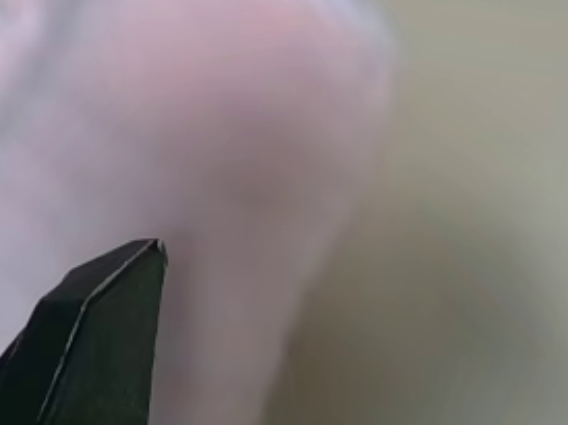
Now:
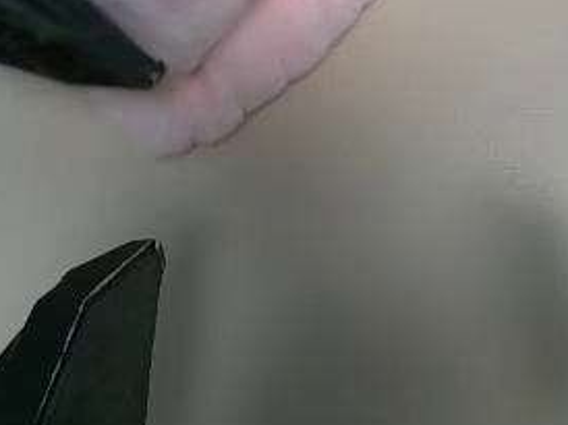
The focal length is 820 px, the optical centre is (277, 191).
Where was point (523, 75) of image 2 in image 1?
[363, 326]
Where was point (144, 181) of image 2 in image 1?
out of view
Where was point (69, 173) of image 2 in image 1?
out of view
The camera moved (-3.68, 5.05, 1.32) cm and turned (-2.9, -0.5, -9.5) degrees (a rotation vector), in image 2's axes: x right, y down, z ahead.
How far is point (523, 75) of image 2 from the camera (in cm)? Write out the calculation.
Same point in image 1: (363, 326)
Lens distortion: small
Corrected for the turn = (363, 326) rotated by (2.9, 0.5, 9.5) degrees = (350, 297)
Disparity in y = 297 - 75 = 222 px
Pixels from centre = 297 - 191 = 106 px
Depth = (focal length · move down - pixels from centre · move ahead) / disparity = (820 · 5.05 - 106 · 1.32) / 222 = (4141 - 139.92) / 222 = 4001.08 / 222 = 18.0 cm
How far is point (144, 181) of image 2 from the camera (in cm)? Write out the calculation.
Same point in image 1: out of view, so can't triangulate
Estimated depth ≈ 17.5 cm
